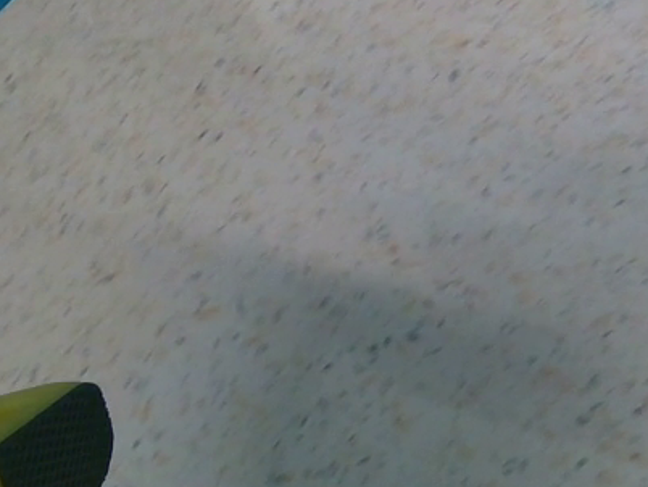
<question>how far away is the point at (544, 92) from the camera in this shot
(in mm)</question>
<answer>233mm</answer>
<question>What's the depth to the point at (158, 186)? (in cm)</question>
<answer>24.1cm</answer>
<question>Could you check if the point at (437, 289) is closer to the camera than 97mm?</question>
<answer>no</answer>
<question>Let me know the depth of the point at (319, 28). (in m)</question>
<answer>0.271m</answer>
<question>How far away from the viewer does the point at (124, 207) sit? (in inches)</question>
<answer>9.4in</answer>
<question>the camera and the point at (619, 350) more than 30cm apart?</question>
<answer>no</answer>
